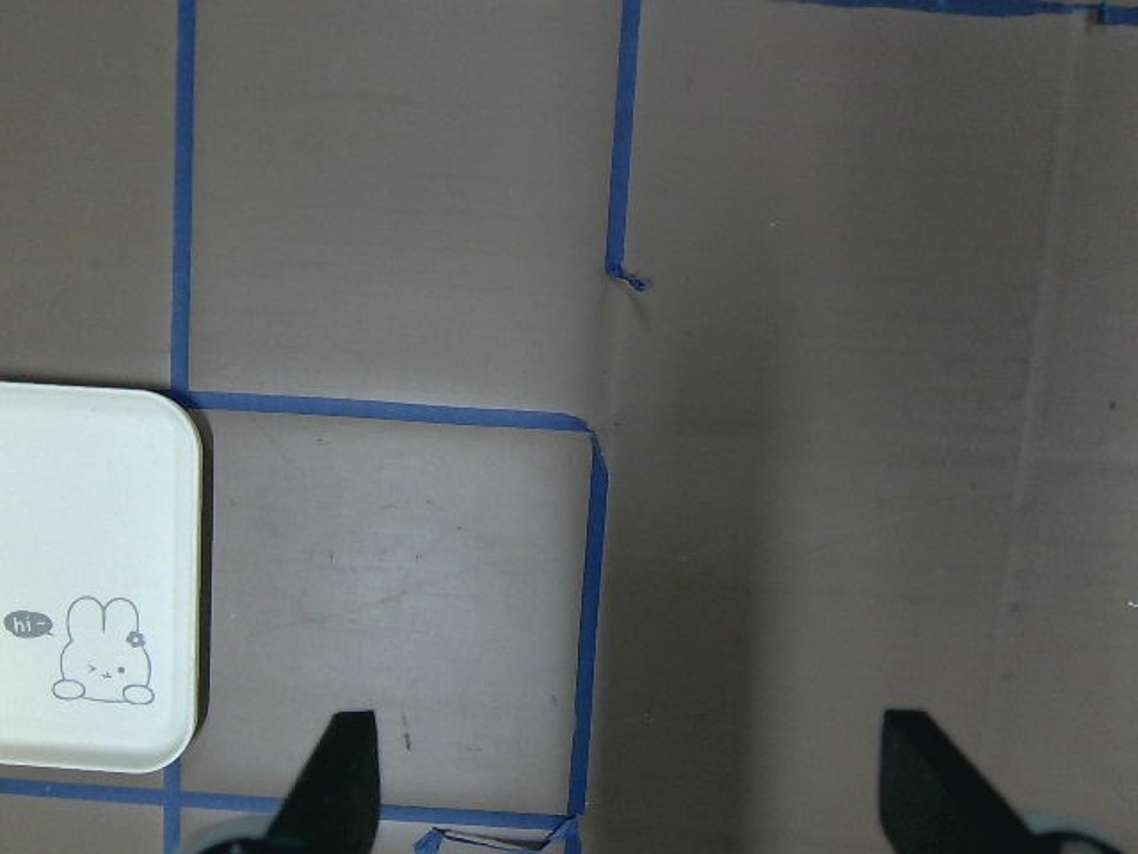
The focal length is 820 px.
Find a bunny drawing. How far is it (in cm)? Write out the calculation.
Pixel: (104, 662)
Endpoints: (102, 702), (108, 602)
Span in pixels = sqrt((108 - 102)^2 + (702 - 602)^2) = 100 px
Actual span: about 6.0 cm
Distance = focal length * actual span / span in pixels = 820 * 6.0 / 100 = 49.2 cm
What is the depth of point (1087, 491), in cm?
47.3
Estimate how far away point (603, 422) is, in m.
0.470
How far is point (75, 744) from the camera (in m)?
0.488
